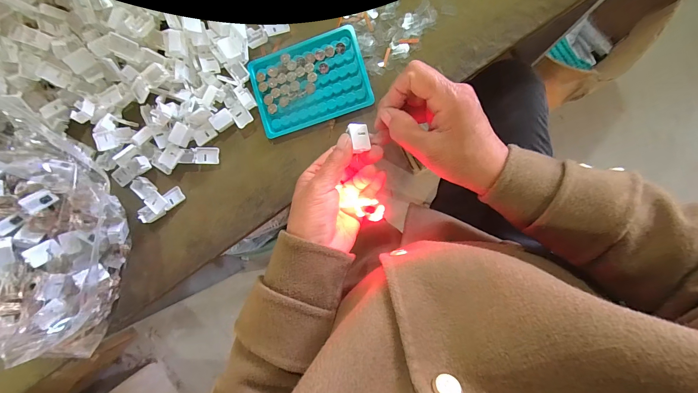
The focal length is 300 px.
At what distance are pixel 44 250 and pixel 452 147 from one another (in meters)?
0.405

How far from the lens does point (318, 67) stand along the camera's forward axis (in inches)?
13.17

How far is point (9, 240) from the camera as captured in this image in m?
0.287

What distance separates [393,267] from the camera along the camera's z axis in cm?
22.3

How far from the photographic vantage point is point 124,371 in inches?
43.68

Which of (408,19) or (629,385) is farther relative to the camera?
(408,19)

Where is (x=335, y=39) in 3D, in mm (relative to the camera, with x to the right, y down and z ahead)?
(-15, -175, 332)

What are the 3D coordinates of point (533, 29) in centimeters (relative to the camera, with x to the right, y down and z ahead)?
(19.2, -17.4, 31.1)

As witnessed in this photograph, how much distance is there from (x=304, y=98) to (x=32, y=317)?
347 millimetres

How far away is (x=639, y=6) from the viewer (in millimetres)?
712

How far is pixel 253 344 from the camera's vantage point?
9.78 inches

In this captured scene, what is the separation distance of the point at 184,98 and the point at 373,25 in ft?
0.759

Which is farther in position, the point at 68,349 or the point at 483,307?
the point at 68,349

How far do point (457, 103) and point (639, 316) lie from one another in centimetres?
16.2

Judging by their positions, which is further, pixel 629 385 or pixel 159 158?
pixel 159 158

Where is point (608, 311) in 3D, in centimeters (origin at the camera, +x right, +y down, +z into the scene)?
(12.8, 5.7, 14.8)

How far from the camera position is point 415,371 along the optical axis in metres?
0.175

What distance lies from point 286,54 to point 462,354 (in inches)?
13.00

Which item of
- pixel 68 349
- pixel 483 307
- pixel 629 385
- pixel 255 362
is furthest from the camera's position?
pixel 68 349

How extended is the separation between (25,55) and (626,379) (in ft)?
1.867

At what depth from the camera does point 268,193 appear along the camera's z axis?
1.148 feet

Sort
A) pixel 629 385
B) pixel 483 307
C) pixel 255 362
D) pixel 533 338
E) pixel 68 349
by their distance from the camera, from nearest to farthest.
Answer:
1. pixel 629 385
2. pixel 533 338
3. pixel 483 307
4. pixel 255 362
5. pixel 68 349

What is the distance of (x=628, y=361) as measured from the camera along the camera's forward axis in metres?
0.132
